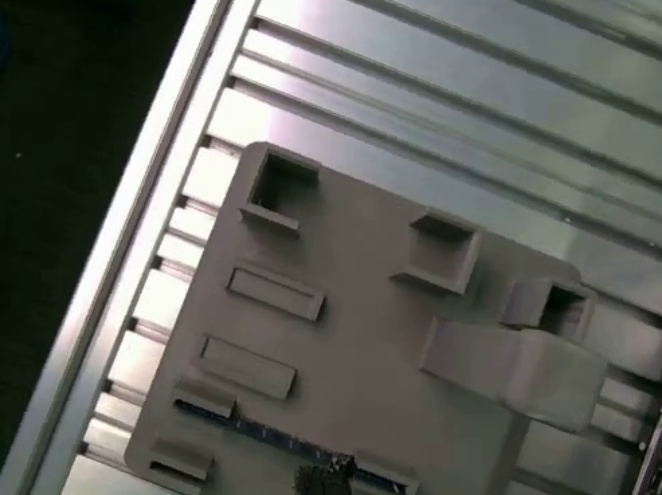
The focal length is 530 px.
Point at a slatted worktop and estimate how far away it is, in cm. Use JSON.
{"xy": [465, 71], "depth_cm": 32.6}
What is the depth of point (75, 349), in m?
0.315
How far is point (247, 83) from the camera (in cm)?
32.7
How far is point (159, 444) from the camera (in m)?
0.298
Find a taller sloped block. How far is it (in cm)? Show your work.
Location: (512, 368)
Opposite edges: (499, 402), (529, 330)
Apparent size = sqrt((529 - 499)^2 + (402 - 330)^2) = 78 px
Actual size: about 2.7 cm
Distance = focal length * actual size / apparent size = 530 * 2.7 / 78 = 18.3 cm
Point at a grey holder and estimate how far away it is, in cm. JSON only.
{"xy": [371, 340], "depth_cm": 31.2}
